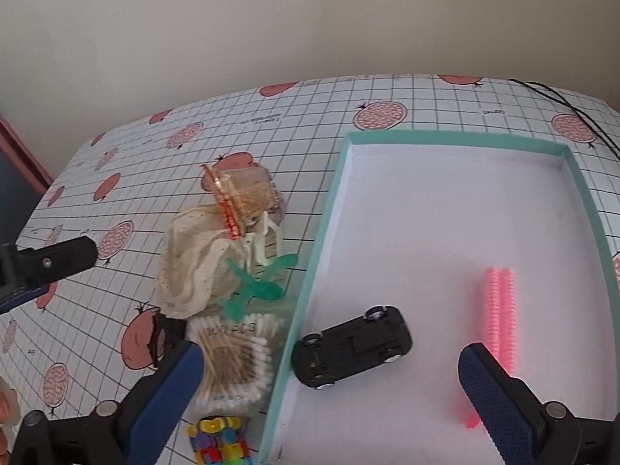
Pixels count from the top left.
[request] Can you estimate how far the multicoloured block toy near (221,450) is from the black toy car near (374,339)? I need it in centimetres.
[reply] 11.9 cm
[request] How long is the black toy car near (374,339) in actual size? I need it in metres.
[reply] 0.072 m
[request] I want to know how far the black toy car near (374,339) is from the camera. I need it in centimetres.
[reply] 17.3 cm
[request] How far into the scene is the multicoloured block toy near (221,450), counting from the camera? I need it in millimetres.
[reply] 155 mm
